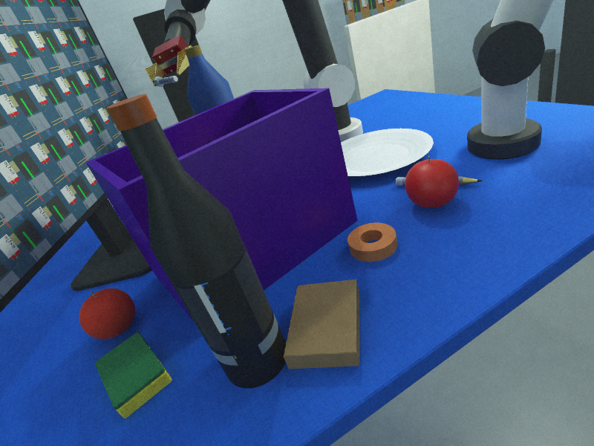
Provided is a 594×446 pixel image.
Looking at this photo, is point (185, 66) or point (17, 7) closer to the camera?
point (17, 7)

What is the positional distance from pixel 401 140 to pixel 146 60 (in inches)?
92.42

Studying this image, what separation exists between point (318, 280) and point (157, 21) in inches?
71.17

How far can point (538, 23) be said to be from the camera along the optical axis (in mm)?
543

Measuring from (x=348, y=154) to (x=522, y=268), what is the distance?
484 millimetres

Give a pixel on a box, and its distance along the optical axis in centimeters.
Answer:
(324, 326), 39.8 centimeters

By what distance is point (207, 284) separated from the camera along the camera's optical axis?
12.17 inches

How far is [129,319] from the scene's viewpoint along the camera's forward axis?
0.507 meters

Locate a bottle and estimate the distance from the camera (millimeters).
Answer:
(203, 254), 296 millimeters

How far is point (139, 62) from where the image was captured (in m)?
2.506

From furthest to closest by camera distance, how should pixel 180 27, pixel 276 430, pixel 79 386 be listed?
pixel 180 27 → pixel 79 386 → pixel 276 430

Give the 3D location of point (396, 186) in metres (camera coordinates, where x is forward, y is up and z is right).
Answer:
(0.660, 0.067, 0.185)

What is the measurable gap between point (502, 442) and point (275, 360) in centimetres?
108.5

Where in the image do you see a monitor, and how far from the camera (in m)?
[56, 146], 0.593 m

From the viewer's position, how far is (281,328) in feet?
1.460

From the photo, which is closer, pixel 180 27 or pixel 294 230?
pixel 294 230

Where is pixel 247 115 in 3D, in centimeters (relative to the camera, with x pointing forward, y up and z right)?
(63.3, 19.0, -8.8)

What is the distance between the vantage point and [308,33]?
789 millimetres

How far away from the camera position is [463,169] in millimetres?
650

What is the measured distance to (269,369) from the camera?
1.243ft
